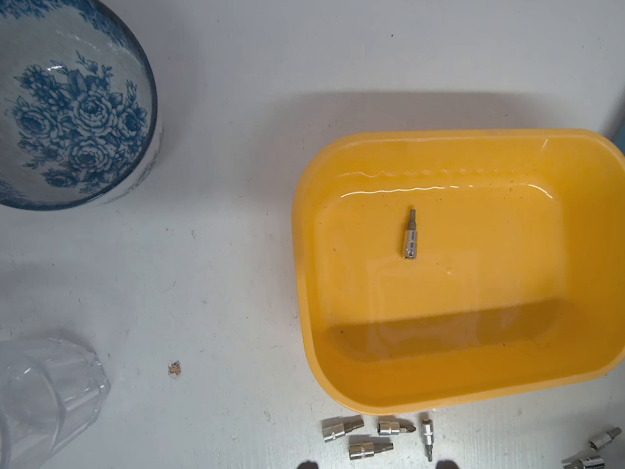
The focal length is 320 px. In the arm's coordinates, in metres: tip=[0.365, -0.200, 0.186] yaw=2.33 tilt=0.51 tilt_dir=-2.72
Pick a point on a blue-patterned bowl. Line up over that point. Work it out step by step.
Blue-patterned bowl: pixel (27, 98)
Where the gripper would land: (317, 369)
Gap right in the image ≈ -0.180 m
Gap up in the image ≈ 0.160 m
Image right, in the arm's axes = (cos(yaw), sin(yaw)) = (cos(2.33), sin(2.33)) = (-0.688, 0.725)
Image up, in the arm's axes = (-sin(yaw), cos(yaw)) = (-0.725, -0.688)
Move = gap right × image right + gap up × image up = -0.180 × (-0.688, 0.725) + 0.160 × (-0.725, -0.688) = (0.008, -0.241) m
New position = tip + move = (0.365, -0.200) + (0.008, -0.241) = (0.373, -0.441) m
Distance to move = √(0.008² + (-0.241)²) = 0.241 m
Already lined up (within 0.02 m)? 0.241 ≥ 0.02, so no
